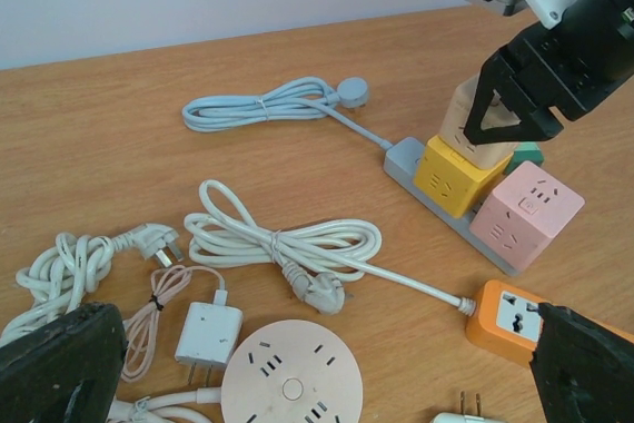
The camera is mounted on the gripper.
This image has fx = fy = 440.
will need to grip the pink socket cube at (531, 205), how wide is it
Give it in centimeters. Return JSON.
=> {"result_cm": 5.7}
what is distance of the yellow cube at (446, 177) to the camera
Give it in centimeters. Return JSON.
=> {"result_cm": 39.0}
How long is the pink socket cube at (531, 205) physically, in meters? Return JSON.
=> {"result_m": 0.080}
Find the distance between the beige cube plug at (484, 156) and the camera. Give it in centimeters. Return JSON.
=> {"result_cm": 35.9}
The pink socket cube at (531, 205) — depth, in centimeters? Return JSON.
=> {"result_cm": 35.1}
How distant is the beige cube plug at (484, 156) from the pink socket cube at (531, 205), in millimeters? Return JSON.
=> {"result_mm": 54}
